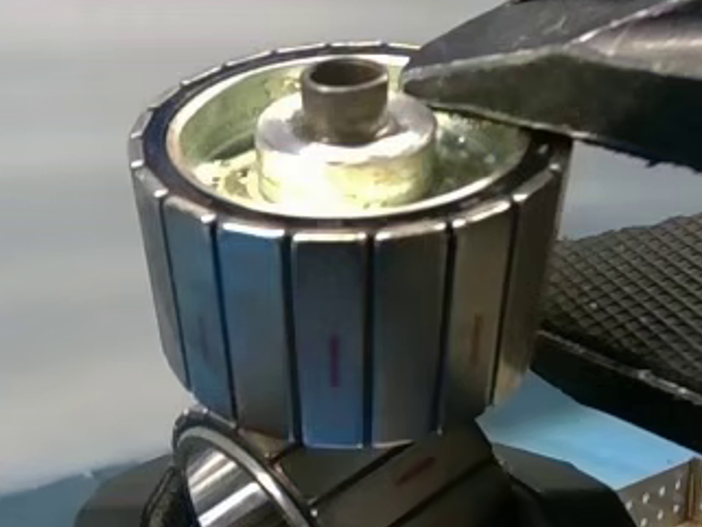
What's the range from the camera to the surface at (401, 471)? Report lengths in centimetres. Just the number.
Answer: 8.1
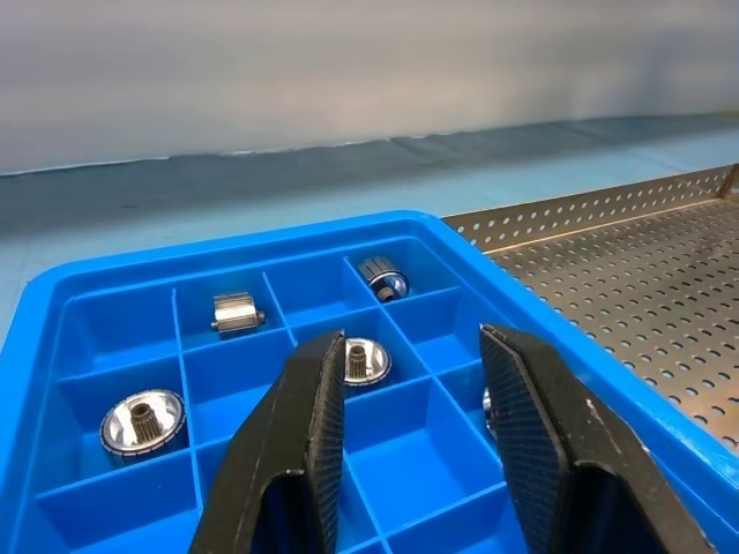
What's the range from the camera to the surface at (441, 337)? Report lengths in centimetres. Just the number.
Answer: 26.6
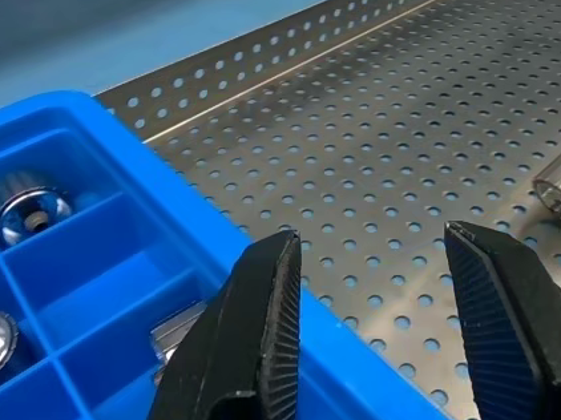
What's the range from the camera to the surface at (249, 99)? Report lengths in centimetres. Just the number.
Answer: 33.9
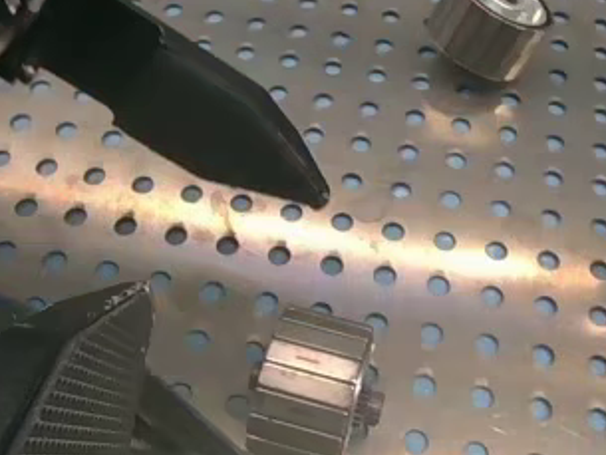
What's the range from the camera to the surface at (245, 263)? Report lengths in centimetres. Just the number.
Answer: 22.2
